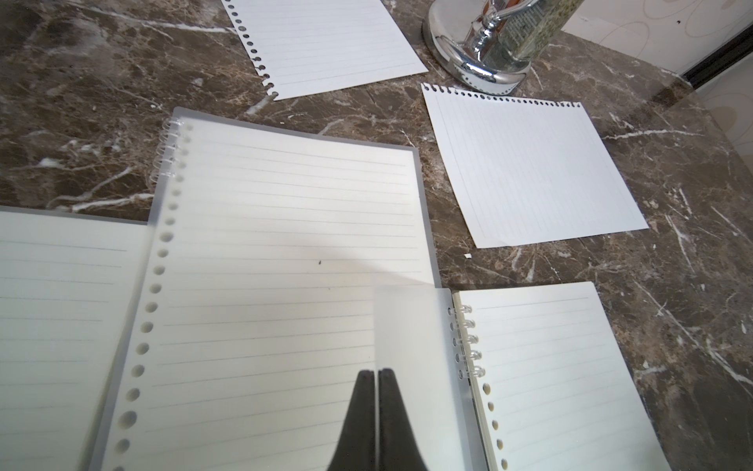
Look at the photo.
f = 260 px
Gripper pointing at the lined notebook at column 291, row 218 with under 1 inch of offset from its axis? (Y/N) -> N.
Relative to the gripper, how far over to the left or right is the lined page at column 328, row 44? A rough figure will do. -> 2 inches to the left.
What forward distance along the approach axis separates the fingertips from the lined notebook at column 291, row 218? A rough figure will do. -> 4 inches.
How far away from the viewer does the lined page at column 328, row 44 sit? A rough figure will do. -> 10 inches.
